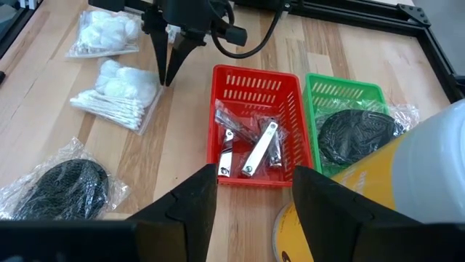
Q1. Forward distance along the gripper's pointing direction, fingertips to the red tray at (252, 91) in mm?
A1. 234 millimetres in the pointing direction.

Q2. How far does the hand have to reach forward to get level with the green tray at (325, 87) in mm?
A2. Approx. 239 millimetres.

Q3. The gripper must shift which way to line up with the green tray at (325, 87), left or right?
A3. Should be right.

